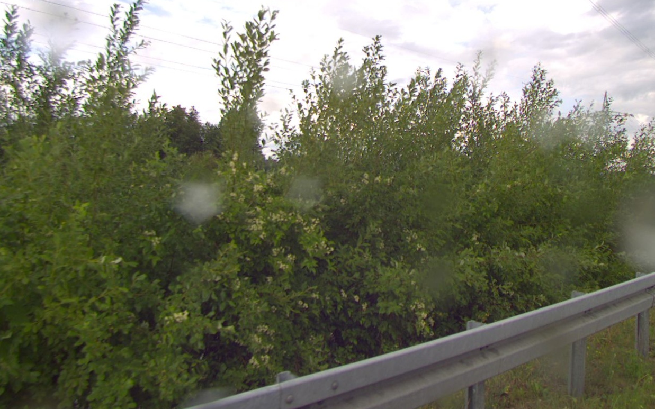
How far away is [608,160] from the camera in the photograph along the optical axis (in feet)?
30.9

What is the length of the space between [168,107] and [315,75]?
253 centimetres

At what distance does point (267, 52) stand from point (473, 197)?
8.57 feet

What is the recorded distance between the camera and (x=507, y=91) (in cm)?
806

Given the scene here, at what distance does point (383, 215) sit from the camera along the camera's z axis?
5.80 meters

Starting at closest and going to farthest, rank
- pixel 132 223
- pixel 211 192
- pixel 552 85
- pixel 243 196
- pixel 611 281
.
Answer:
1. pixel 132 223
2. pixel 211 192
3. pixel 243 196
4. pixel 611 281
5. pixel 552 85

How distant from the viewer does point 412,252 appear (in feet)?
18.7

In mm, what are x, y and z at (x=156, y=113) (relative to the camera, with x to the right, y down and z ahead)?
(-2111, -1082, 6459)

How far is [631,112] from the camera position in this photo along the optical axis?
30.3 feet

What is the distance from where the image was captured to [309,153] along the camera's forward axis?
199 inches

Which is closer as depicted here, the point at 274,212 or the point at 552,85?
the point at 274,212

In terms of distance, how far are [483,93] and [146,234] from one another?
19.5 feet

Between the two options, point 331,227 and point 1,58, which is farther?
point 1,58

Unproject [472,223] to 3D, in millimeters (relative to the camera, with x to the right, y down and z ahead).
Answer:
(1579, 194, 5740)

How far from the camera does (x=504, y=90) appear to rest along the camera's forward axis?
7.99m

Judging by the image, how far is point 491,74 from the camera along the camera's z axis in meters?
8.07

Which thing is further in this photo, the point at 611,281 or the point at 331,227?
the point at 611,281

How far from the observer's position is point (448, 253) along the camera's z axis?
206 inches

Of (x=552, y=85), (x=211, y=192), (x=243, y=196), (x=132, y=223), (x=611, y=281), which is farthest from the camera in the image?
(x=552, y=85)

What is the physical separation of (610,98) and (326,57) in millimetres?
7876

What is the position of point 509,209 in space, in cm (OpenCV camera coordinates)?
(211, 5, 607)

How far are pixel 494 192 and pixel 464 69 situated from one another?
316 centimetres

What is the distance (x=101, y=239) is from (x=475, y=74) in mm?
6053
